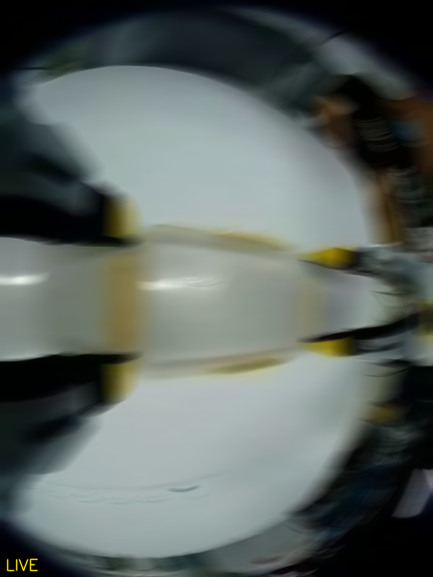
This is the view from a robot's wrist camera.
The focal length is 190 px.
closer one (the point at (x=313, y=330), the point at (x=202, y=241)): the point at (x=202, y=241)
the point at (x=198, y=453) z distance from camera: 0.148 m
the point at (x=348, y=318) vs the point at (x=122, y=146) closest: the point at (x=122, y=146)
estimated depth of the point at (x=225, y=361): 0.149 m
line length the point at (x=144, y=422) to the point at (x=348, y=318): 0.308 m
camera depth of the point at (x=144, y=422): 0.128 m
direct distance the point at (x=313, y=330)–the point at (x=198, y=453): 0.191 m
